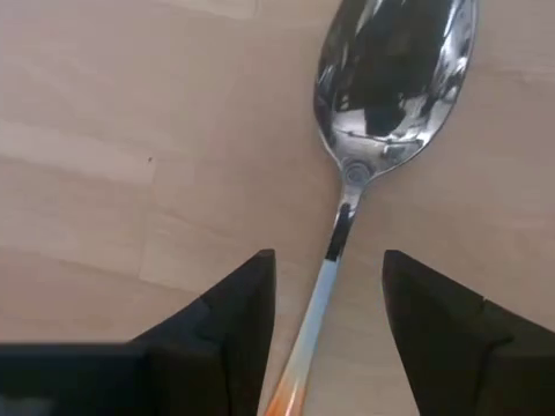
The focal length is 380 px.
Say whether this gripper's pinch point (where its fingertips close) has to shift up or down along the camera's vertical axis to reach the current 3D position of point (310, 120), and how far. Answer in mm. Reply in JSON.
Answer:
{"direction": "up", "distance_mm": 48}

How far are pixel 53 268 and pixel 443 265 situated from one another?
145 millimetres

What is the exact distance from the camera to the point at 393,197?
0.408ft

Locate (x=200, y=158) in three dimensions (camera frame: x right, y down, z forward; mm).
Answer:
(-27, -17, 132)

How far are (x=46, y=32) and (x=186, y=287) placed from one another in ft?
0.336

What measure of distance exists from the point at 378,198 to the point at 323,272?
1.27 inches

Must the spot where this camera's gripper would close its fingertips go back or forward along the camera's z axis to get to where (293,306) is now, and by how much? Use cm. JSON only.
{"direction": "forward", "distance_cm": 2.7}

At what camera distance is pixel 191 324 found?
64 mm

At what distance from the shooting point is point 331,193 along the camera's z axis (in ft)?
0.418

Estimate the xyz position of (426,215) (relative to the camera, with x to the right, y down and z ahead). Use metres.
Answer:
(0.051, 0.003, 0.124)

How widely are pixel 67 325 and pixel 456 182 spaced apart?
6.10 inches

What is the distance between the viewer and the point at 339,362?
5.35 inches

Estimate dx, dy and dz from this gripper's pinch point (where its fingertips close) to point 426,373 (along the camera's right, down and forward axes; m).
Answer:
(0.013, 0.016, -0.034)

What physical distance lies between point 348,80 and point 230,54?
41 millimetres

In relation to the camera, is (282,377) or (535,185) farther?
(282,377)

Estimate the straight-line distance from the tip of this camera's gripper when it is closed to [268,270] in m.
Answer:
0.028

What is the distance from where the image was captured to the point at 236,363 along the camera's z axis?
0.062 metres

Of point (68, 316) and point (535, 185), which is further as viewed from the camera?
point (68, 316)

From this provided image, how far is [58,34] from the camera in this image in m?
0.133

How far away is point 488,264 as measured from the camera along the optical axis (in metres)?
0.123

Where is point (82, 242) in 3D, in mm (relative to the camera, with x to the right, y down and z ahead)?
(-73, 13, 144)

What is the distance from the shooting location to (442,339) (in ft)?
0.220

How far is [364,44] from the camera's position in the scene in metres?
0.112

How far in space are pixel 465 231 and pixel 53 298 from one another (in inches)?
6.13
